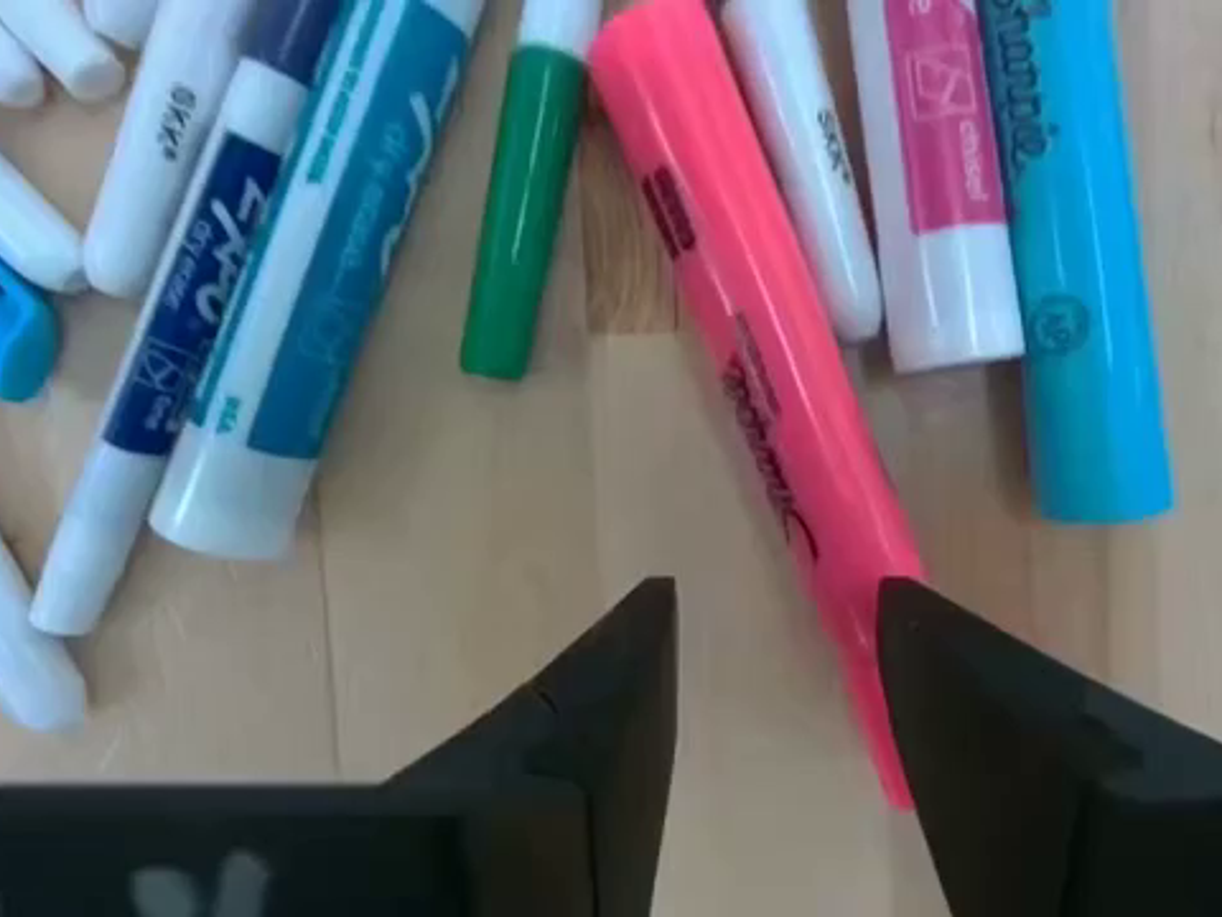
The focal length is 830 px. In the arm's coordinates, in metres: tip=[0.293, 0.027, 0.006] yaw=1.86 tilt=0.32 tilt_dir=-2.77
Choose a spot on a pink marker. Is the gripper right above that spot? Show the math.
Pink marker: at (663, 77)
Going straight down, the gripper lands at: (768, 576)
Offset right in the picture: about -0.016 m
Offset up in the picture: about 0.069 m
Picture right, in the arm's axes = (cos(yaw), sin(yaw)) = (cos(1.86), sin(1.86)) = (-0.285, 0.958)
Picture up, in the arm's axes = (-sin(yaw), cos(yaw)) = (-0.958, -0.285)
Move = offset right * picture right + offset up * picture up = -0.016 * (-0.285, 0.958) + 0.069 * (-0.958, -0.285) = (-0.062, -0.035) m
New position = tip + move = (0.293, 0.027) + (-0.062, -0.035) = (0.231, -0.008) m
Length of the move = sqrt((-0.062)^2 + (-0.035)^2) = 0.071 m
Lined up (within 0.02 m)? 0.071 >= 0.02, so no
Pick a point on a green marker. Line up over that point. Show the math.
Green marker: at (538, 207)
Going straight down, the gripper lands at: (768, 576)
Offset right in the picture: about -0.034 m
Offset up in the picture: about 0.054 m
Picture right, in the arm's axes = (cos(yaw), sin(yaw)) = (cos(1.86), sin(1.86)) = (-0.285, 0.958)
Picture up, in the arm's axes = (-sin(yaw), cos(yaw)) = (-0.958, -0.285)
Move = offset right * picture right + offset up * picture up = -0.034 * (-0.285, 0.958) + 0.054 * (-0.958, -0.285) = (-0.042, -0.048) m
New position = tip + move = (0.293, 0.027) + (-0.042, -0.048) = (0.251, -0.021) m
Length of the move = sqrt((-0.042)^2 + (-0.048)^2) = 0.064 m
Already lined up (within 0.02 m)? 0.064 >= 0.02, so no
